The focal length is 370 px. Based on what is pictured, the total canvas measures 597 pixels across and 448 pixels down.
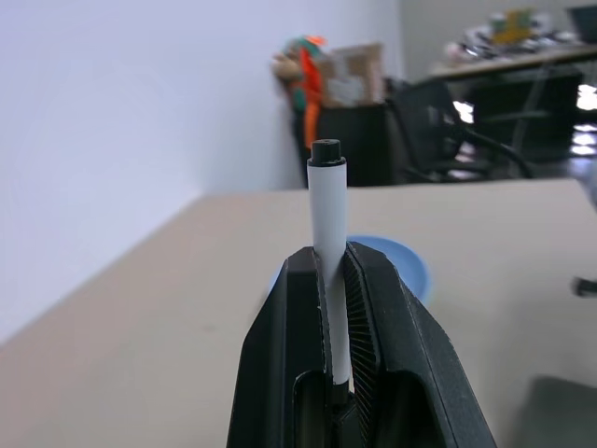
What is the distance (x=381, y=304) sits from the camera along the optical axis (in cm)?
6.8

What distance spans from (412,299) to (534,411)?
26.2 cm

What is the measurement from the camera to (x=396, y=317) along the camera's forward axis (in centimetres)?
6.6

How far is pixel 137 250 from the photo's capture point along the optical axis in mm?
632

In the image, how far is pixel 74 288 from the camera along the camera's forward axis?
0.606m

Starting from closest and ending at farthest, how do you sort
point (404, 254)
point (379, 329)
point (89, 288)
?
point (379, 329) < point (404, 254) < point (89, 288)

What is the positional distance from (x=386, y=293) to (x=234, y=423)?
1.38 inches

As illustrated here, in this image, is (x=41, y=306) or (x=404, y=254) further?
(x=41, y=306)

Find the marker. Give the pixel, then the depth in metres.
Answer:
(326,216), 0.091 metres

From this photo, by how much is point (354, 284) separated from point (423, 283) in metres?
0.314

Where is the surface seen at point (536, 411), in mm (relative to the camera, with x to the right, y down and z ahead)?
(169, 131, 254)

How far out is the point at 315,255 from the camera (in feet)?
0.299

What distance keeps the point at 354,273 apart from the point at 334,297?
1.8 cm

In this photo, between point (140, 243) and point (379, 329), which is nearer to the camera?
point (379, 329)

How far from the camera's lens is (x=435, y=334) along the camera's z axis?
6.5cm

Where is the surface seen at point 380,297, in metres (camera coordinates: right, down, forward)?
(0.016, 0.014, 0.070)

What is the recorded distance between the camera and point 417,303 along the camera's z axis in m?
0.071

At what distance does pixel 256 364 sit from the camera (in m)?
0.062
